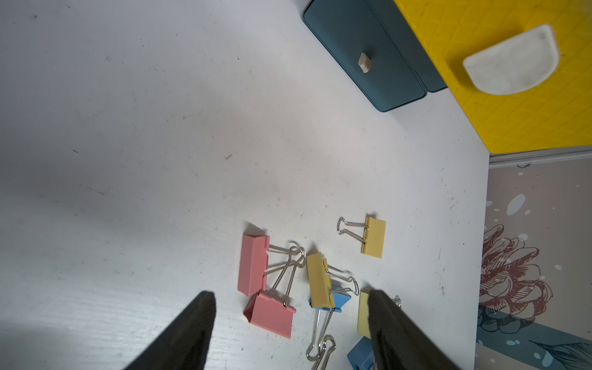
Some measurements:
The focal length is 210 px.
Test item: indicate whether the pink clip @ (x=256, y=244) is located left or right of the gripper.
(A) right (B) left
B
Which way is the yellow clip @ (x=375, y=226) from the fingertips, left or right, and how far?
(A) 123 mm to the left (B) 123 mm to the right
B
After going 110 mm forward, am I still short of the yellow clip @ (x=375, y=226)?
(A) No (B) Yes
B
